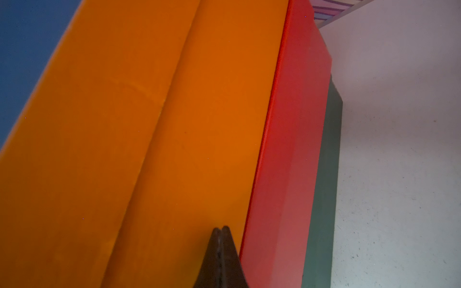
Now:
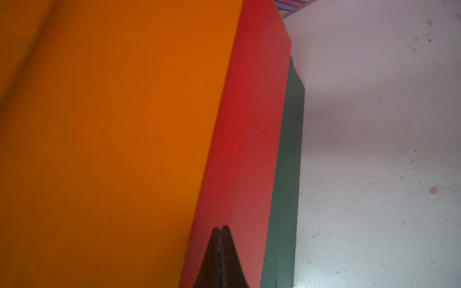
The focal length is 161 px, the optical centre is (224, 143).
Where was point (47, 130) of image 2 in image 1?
[168, 172]
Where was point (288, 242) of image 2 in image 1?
[325, 260]
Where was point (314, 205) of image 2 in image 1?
[354, 224]
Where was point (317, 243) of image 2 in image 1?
[357, 265]
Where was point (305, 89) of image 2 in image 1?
[343, 103]
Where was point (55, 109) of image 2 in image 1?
[172, 156]
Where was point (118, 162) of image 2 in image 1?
[204, 191]
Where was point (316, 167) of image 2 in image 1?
[356, 185]
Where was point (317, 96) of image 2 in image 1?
[357, 110]
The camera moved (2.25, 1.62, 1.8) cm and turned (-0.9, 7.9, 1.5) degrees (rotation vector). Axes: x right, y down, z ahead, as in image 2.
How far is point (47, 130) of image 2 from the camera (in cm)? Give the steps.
Match in image 1: (168, 172)
Lens distortion: small
Without the rotation = (168, 172) rotated by (0.9, -7.9, -1.5) degrees = (143, 173)
Parallax in x = 143 - 47 = 96 px
Pixels from centre = 143 - 224 = -81 px
Depth = (focal length * move right - pixels from centre * move ahead) / parallax = (161 * 2.25 - (-81) * 1.8) / 96 = (362.25 - (-145.8)) / 96 = 508.05 / 96 = 5.3 cm
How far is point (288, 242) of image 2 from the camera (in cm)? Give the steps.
Match in image 1: (325, 260)
Lens distortion: small, but non-square pixels can throw off triangulation
Depth by eye ~ 24.0 cm
